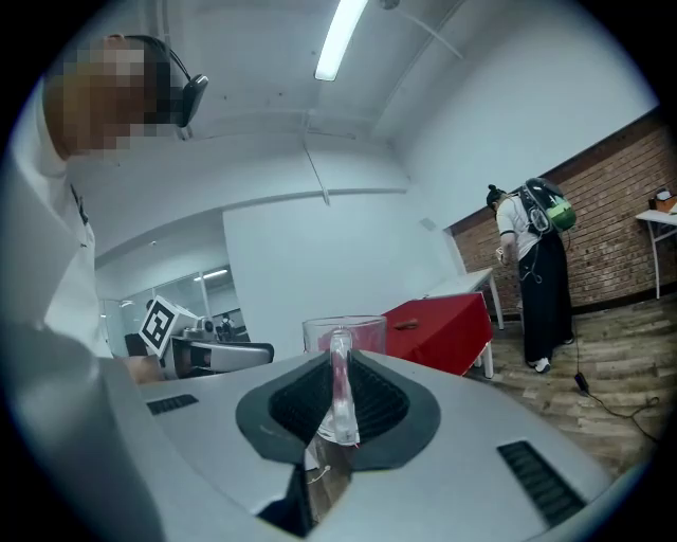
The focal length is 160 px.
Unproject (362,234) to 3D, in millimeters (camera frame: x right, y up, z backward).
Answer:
(212, 379, -1659)

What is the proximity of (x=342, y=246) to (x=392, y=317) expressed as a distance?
803 mm

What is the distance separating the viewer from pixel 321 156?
169.1 centimetres

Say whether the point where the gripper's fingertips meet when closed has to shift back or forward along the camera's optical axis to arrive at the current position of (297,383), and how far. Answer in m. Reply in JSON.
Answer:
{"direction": "back", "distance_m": 0.038}

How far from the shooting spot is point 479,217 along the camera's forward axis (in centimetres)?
151.6

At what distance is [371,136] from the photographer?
2024mm

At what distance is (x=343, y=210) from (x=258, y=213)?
0.858 m

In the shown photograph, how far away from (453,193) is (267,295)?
2354mm

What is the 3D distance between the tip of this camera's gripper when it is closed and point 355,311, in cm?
137.0

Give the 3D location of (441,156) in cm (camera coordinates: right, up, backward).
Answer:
(126.7, 145.8, -158.8)

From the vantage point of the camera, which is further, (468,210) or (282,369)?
(468,210)

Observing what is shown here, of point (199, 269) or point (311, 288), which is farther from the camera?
point (199, 269)

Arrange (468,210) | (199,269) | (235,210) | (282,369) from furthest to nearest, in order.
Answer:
(199,269) > (468,210) > (235,210) > (282,369)

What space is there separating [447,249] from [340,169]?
1697mm

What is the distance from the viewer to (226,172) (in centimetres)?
127.5

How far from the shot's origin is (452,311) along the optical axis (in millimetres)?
855

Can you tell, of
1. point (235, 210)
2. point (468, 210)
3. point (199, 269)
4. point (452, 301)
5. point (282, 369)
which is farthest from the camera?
point (199, 269)

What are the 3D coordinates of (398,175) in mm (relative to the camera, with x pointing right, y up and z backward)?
(815, 1386, -2060)

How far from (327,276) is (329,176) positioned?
1143mm

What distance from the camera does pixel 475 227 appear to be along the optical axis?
1606mm

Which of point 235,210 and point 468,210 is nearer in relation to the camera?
point 235,210

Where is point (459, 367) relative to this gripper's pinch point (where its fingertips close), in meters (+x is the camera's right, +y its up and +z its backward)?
(0.671, -0.499, -0.595)

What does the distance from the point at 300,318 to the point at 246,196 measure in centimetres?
122.5

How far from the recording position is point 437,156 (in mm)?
1636

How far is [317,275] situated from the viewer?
1399 mm

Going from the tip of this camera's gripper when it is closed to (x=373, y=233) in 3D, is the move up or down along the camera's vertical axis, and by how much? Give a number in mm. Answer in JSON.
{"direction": "up", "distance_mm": 458}

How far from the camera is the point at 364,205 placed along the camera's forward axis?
177.1 cm
